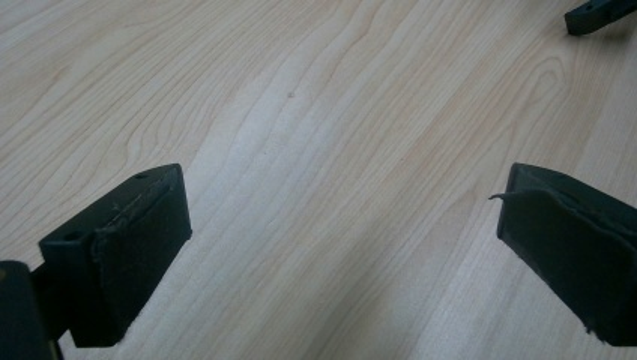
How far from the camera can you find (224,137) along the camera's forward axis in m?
0.178

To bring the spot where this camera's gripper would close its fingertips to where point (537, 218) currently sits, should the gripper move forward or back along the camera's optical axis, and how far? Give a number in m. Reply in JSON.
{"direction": "back", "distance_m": 0.035}

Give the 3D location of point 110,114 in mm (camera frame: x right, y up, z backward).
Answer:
(-117, 37, -183)

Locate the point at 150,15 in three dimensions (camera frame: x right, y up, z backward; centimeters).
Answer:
(-11.2, 11.0, -21.6)

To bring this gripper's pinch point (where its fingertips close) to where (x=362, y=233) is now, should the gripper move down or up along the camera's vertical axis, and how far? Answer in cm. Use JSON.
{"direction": "down", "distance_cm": 2.4}

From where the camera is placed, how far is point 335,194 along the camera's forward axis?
0.166 metres

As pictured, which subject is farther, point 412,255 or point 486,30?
point 486,30

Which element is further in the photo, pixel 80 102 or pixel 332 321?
pixel 80 102

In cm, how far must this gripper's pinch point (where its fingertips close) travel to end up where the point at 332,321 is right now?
6.7

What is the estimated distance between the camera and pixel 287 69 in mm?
199

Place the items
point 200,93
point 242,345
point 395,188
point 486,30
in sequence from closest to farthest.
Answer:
point 242,345 → point 395,188 → point 200,93 → point 486,30

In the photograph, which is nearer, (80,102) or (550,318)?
(550,318)

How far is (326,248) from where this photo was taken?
154mm

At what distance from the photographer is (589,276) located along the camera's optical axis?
6.4cm

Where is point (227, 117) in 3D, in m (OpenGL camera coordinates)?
(-0.051, 0.035, -0.184)

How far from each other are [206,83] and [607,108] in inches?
9.45

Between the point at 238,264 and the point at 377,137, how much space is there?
9.9 centimetres

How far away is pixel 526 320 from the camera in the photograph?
0.143 metres

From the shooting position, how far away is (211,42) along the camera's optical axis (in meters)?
0.207

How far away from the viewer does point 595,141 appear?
0.184m

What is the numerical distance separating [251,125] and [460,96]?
0.407 feet

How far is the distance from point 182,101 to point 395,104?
124 millimetres

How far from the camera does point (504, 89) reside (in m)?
0.197

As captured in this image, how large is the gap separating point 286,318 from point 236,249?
0.039 metres

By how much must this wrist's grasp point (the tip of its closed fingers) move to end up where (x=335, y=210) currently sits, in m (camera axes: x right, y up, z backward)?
(-0.001, -0.013, -0.051)

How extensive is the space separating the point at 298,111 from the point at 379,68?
0.060 m

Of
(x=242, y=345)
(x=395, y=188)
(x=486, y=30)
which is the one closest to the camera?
(x=242, y=345)
